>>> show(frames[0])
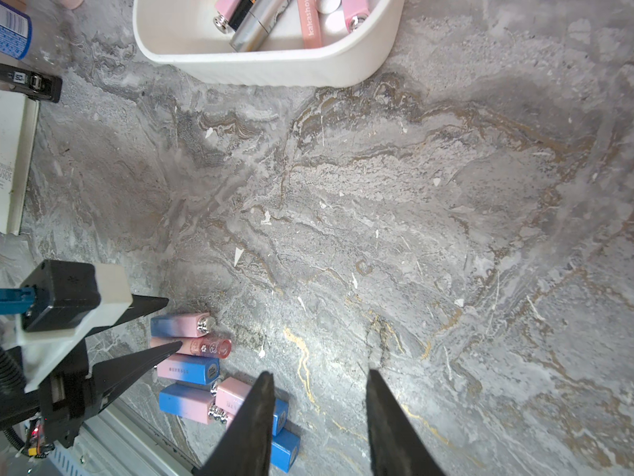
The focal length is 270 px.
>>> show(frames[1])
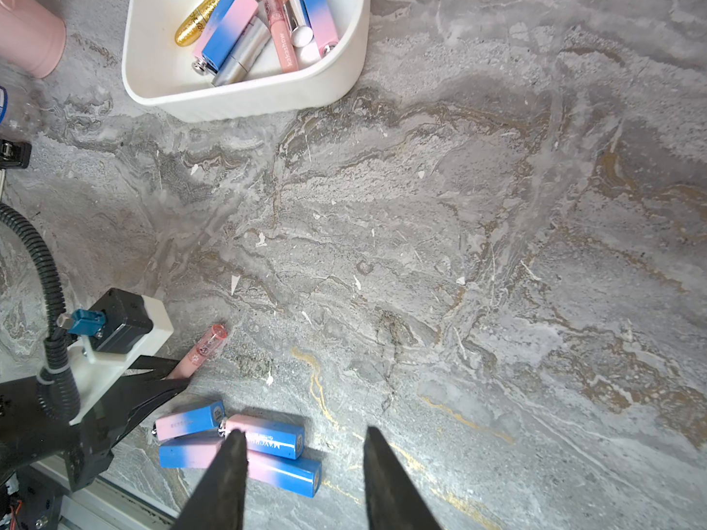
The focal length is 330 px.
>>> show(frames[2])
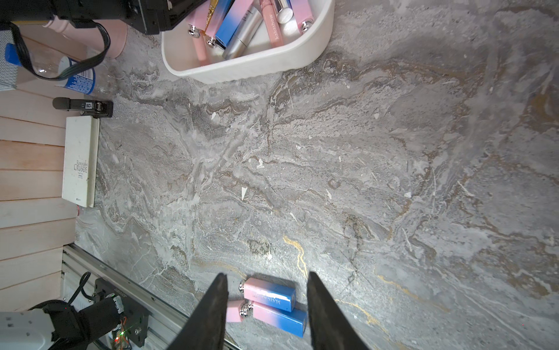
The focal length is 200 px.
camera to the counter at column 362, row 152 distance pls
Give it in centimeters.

22.8 cm

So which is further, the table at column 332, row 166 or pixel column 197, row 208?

Pixel column 197, row 208

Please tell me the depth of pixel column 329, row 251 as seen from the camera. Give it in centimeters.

24.3 cm

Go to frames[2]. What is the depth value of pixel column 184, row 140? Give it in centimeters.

36.0 cm

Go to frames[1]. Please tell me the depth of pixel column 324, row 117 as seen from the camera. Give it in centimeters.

30.8 cm

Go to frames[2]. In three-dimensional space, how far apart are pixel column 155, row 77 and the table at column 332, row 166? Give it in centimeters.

39.0 cm

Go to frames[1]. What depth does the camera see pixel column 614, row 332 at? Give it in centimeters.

24.3 cm

